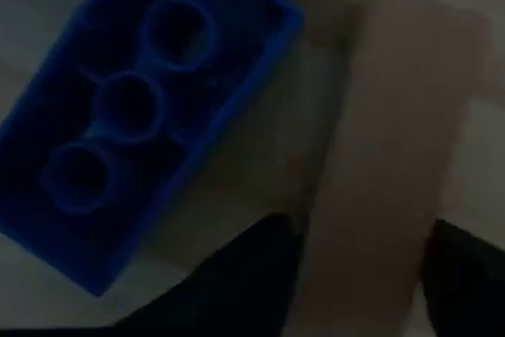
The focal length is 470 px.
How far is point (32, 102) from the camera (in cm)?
8.3
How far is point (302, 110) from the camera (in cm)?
9.7
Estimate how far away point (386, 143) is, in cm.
8.8
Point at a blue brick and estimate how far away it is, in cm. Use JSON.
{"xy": [180, 33], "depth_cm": 8.9}
